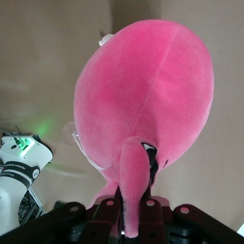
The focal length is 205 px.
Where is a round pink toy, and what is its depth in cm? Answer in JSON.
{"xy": [146, 91], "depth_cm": 18.8}
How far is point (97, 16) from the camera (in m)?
0.50
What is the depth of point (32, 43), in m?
0.57
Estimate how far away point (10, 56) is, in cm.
61.6
